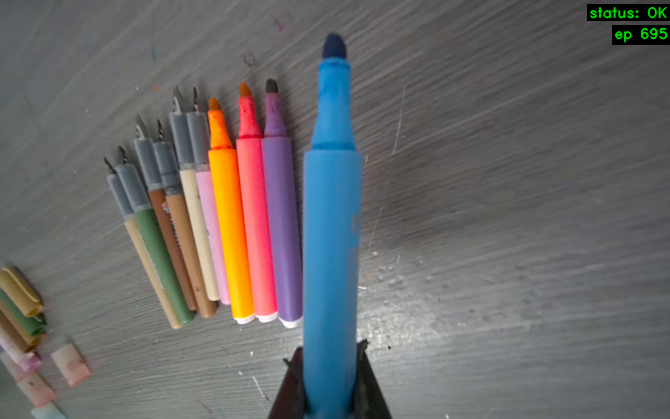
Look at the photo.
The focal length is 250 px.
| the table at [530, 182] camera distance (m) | 0.11 |
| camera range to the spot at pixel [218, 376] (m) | 0.19 |
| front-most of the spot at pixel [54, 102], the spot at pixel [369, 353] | spot at pixel [369, 353] |
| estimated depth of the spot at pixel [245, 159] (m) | 0.13 |
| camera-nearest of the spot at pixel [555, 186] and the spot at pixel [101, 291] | spot at pixel [555, 186] |
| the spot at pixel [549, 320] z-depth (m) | 0.11 |
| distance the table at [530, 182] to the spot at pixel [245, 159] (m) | 0.13 |
